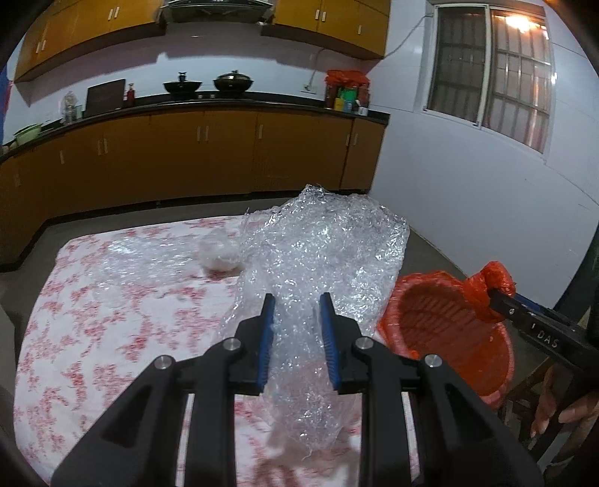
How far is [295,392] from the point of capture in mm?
103

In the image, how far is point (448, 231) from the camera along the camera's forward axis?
1.426 metres

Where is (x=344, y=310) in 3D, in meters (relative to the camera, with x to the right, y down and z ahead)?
(0.028, 0.039, 0.132)

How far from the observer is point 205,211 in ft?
5.064

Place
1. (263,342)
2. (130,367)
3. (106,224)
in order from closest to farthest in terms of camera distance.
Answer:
(263,342) → (130,367) → (106,224)

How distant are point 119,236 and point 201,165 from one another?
4.105 ft

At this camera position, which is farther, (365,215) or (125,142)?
(125,142)

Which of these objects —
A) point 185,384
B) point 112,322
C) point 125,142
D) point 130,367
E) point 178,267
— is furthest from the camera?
point 125,142

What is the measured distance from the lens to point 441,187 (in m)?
1.435

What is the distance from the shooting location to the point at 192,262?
339mm

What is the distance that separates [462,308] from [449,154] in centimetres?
142.7

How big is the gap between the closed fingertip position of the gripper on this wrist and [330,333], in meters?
0.043

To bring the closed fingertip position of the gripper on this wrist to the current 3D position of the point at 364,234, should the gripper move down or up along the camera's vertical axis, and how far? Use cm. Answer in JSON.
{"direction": "up", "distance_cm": 4.3}

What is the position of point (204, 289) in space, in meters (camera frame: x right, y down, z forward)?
(-0.137, 0.064, 0.311)

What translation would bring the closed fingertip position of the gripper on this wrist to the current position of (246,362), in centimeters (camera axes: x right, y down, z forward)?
(-1.8, 0.6, -5.9)

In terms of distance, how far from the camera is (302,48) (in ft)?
5.296

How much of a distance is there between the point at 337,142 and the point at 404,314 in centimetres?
166.6

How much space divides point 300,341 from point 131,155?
5.573ft

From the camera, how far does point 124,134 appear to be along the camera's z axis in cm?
107.5

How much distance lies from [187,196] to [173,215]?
19.6 cm

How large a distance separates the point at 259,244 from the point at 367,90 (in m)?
2.425

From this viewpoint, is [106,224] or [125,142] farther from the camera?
[106,224]

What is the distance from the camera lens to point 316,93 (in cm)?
193.9

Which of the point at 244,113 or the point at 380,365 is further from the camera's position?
the point at 244,113

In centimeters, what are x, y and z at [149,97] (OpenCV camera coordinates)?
(-127.3, -126.0, 134.9)

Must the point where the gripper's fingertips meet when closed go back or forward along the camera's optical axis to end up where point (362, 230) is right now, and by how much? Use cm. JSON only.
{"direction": "forward", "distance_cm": 5.3}

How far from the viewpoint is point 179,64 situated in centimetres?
130.4
